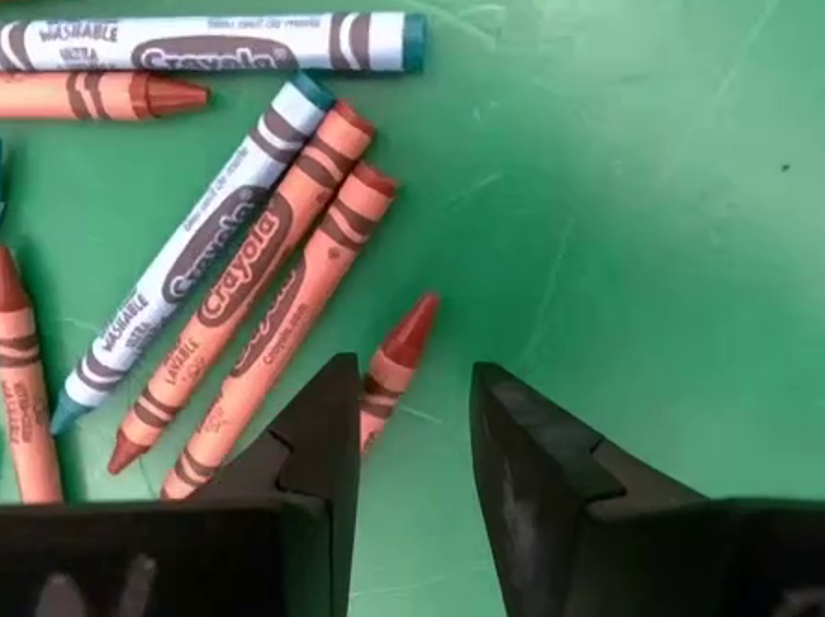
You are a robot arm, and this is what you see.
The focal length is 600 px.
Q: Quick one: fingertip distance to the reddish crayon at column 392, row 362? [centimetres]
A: 0.7 centimetres.
